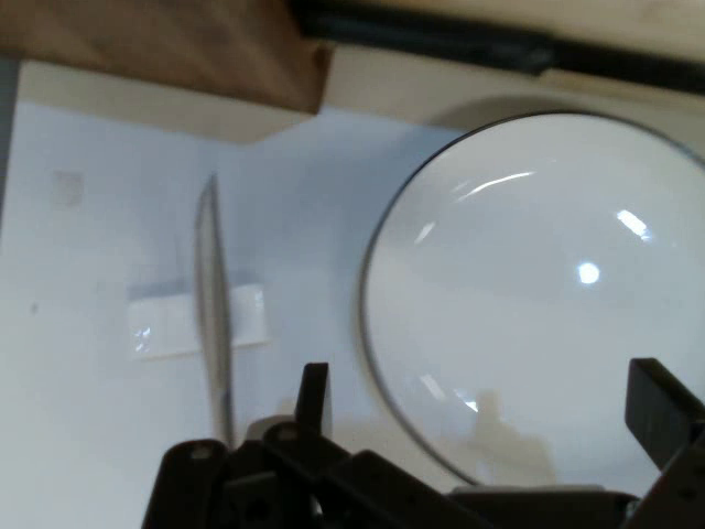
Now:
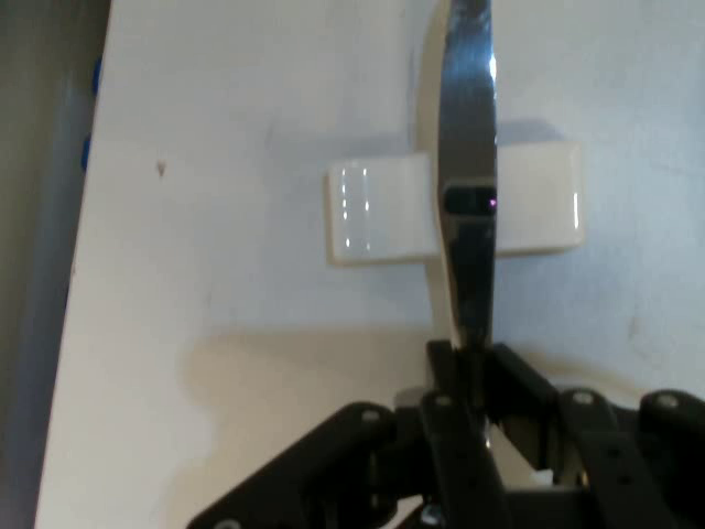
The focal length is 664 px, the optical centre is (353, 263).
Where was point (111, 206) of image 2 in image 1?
[3, 333]
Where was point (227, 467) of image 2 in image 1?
[75, 491]
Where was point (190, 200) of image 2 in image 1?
[50, 327]
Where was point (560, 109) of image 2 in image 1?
[261, 263]
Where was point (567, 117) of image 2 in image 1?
[265, 267]
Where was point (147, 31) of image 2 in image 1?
[24, 226]
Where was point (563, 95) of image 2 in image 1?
[262, 255]
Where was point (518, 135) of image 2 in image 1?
[239, 278]
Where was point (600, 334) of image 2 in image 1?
[288, 392]
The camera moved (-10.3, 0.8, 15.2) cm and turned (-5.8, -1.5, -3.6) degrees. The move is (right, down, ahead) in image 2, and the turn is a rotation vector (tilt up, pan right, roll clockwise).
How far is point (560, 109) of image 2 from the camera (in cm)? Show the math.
Match in image 1: (261, 263)
Lens distortion: small
With the camera's turn undone = (261, 263) rotated by (5.8, 1.5, 3.6) degrees = (280, 190)
Parallax in x = 280 - 560 = -280 px
Pixels from centre = 280 - 353 = -73 px
Depth = (focal length * move right - pixels from centre * move ahead) / parallax = (664 * (-10.3) - (-73) * 15.2) / (-280) = (-6839.2 - (-1109.6)) / (-280) = -5729.6 / (-280) = 20.5 cm
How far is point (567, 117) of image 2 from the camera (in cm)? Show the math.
Match in image 1: (265, 267)
Lens distortion: small
With the camera's turn undone = (265, 267) rotated by (5.8, 1.5, 3.6) degrees = (284, 195)
Parallax in x = 284 - 567 = -283 px
Pixels from centre = 284 - 353 = -69 px
Depth = (focal length * move right - pixels from centre * move ahead) / parallax = (664 * (-10.3) - (-69) * 15.2) / (-283) = (-6839.2 - (-1048.8)) / (-283) = -5790.4 / (-283) = 20.5 cm
